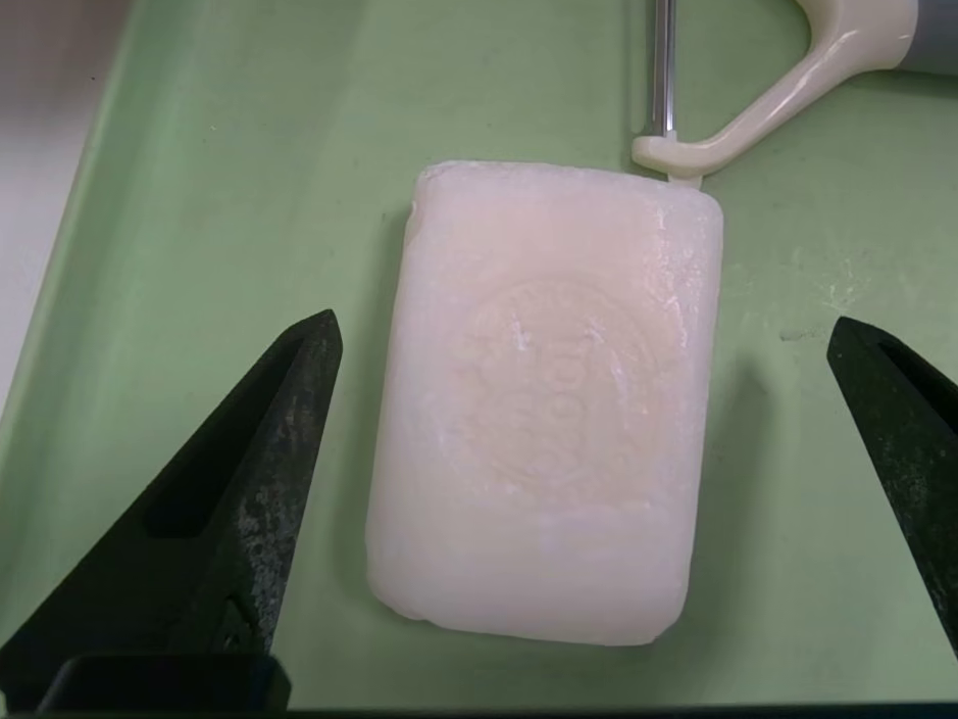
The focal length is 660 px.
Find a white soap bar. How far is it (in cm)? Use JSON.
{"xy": [546, 403], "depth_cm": 11.7}
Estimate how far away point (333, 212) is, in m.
0.145
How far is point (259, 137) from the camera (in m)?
0.146
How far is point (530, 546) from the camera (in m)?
0.115
